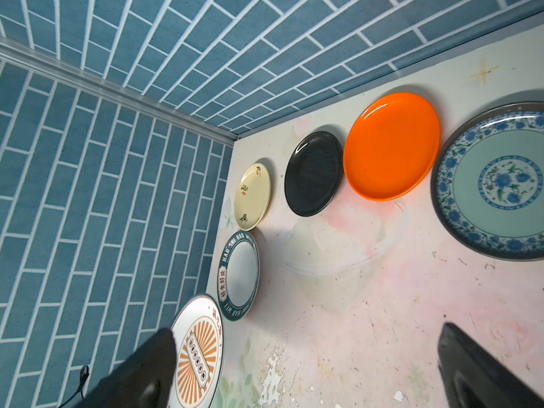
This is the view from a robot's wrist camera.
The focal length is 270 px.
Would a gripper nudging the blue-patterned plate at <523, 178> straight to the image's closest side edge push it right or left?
Right
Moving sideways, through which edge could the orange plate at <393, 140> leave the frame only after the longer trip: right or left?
Left
